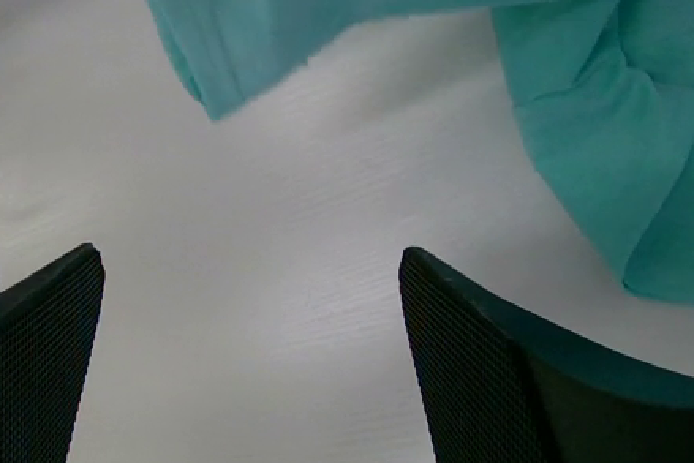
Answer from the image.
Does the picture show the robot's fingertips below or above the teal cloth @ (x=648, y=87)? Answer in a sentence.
The robot's fingertips appear below the teal cloth @ (x=648, y=87) in the picture.
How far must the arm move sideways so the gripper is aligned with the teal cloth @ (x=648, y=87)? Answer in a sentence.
I'd say 188 millimetres right.
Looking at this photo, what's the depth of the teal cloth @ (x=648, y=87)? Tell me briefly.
Around 293 millimetres.
